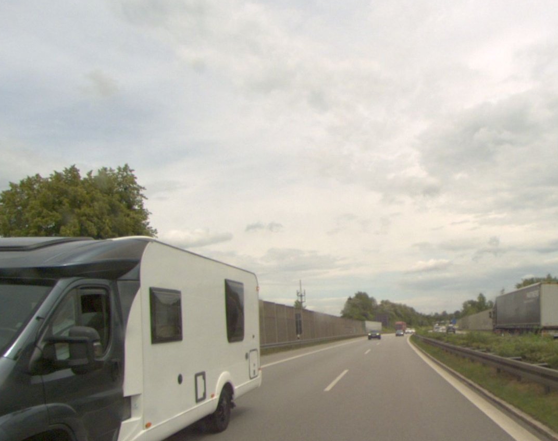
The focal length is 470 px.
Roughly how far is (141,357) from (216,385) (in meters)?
2.17

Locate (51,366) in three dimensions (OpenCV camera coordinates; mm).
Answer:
(-1744, 1172, 4039)

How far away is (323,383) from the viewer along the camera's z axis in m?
13.8

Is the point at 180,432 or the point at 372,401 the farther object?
the point at 372,401

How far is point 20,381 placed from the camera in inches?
150

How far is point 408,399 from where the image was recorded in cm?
1002

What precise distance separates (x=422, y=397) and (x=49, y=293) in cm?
824

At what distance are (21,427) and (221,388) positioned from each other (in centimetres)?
430

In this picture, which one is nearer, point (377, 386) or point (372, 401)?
point (372, 401)

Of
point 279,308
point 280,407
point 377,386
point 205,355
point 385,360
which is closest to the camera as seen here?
point 205,355

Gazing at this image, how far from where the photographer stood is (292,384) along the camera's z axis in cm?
1376

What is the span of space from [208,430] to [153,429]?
1.93 meters

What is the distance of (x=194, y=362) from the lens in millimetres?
6298

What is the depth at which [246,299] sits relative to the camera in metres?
8.73

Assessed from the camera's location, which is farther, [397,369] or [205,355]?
[397,369]

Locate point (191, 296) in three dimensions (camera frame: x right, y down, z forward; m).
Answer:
(-1.08, 1.01, 6.54)

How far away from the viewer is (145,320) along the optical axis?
17.4 feet

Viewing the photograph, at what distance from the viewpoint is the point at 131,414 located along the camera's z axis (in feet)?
16.1

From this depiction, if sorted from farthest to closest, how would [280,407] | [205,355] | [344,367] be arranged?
[344,367]
[280,407]
[205,355]

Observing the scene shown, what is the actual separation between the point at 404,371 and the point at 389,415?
340 inches

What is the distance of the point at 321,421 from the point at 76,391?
494cm

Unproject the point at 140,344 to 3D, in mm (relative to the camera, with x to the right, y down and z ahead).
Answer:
(-1381, 1299, 5162)

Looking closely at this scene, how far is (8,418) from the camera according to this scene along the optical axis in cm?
361
